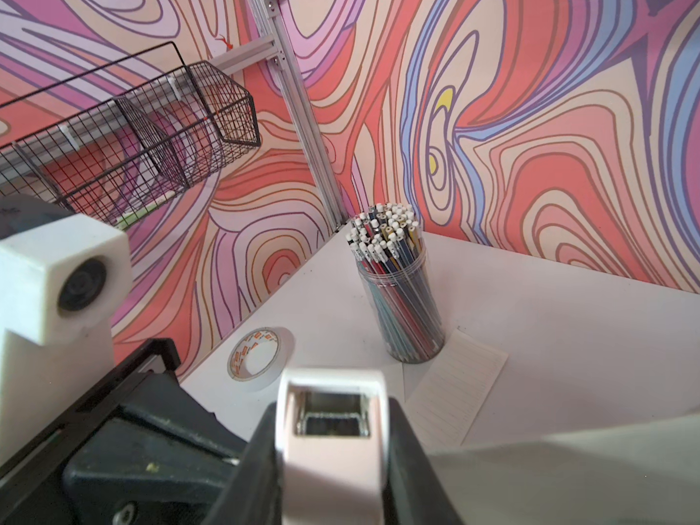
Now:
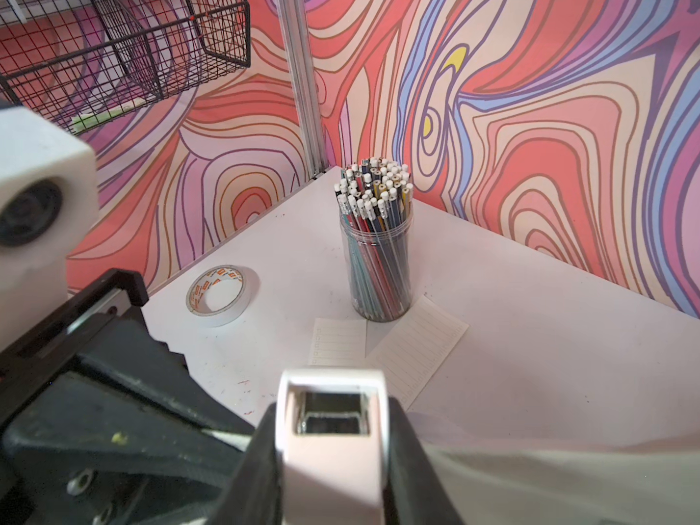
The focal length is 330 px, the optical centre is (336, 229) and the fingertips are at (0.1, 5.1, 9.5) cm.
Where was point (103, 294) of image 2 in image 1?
[143, 360]
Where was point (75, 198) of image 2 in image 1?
[115, 271]
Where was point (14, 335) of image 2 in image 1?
[75, 396]
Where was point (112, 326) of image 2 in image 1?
[148, 380]
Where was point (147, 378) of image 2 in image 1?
[175, 418]
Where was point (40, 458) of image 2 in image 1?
[92, 491]
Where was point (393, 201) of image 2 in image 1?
[401, 240]
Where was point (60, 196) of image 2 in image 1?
[104, 270]
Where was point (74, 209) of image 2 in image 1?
[115, 279]
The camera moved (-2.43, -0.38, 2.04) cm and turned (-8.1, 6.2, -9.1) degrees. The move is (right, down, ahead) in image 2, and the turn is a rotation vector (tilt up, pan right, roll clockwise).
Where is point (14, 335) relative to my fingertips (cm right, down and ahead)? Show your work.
In image 1: (75, 396)
Lens distortion: small, but non-square pixels can throw off triangulation
Estimated depth: about 11.6 cm
Right of the camera: about -11.3 cm
Down from the camera: about 3.5 cm
Offset = (right, down, depth) - fingertips = (-11.3, 3.5, 11.6) - (0.1, 5.1, 9.5) = (-11.4, -1.6, 2.1) cm
Between the fingers? no
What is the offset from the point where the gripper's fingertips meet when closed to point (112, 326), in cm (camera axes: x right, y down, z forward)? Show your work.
In image 1: (148, 380)
Lens distortion: small, but non-square pixels can throw off triangulation
Estimated depth: about 12.4 cm
Right of the camera: about -8.4 cm
Down from the camera: about 3.4 cm
Offset = (right, down, depth) - fingertips = (-8.4, 3.4, 12.4) - (0.1, 5.1, 9.5) = (-8.5, -1.7, 2.9) cm
Between the fingers? no
